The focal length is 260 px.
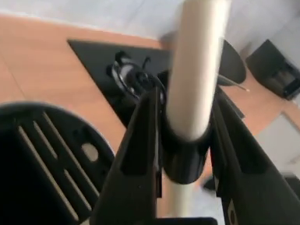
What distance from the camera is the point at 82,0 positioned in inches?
25.55

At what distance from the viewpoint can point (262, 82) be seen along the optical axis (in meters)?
1.314

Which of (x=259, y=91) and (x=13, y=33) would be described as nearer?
(x=13, y=33)

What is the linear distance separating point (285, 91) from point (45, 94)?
4.119 feet

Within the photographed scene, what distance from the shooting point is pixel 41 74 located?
50.5cm

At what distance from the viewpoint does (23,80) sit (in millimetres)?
466

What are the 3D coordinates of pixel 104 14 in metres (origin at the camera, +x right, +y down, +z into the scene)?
(-0.130, -0.278, 0.717)

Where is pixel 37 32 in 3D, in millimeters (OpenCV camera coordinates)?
(-256, -183, 578)

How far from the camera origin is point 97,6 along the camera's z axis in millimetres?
683

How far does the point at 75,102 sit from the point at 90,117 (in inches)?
1.74

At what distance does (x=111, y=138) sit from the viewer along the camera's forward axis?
1.689 feet

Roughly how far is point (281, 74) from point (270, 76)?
0.178 ft

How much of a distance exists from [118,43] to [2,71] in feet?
1.307

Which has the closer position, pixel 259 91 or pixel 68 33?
pixel 68 33

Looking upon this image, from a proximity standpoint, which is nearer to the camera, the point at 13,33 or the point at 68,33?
the point at 13,33

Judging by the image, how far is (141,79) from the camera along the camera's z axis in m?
0.682

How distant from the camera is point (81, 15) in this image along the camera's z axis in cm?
68.9
